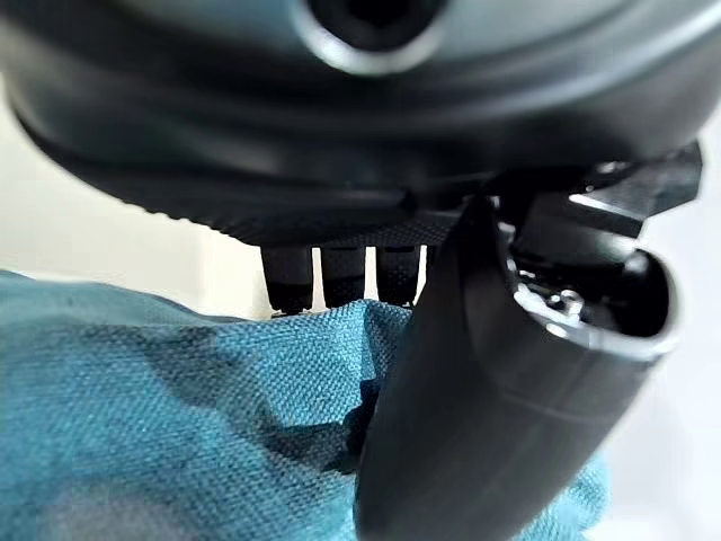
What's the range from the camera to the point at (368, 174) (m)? 0.063 m
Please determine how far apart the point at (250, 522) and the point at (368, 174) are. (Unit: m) 0.090 m
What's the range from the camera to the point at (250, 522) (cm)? 8.7 cm
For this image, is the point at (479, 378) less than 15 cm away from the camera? yes
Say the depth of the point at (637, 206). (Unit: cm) 6.8 cm
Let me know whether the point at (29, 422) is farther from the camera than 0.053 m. yes
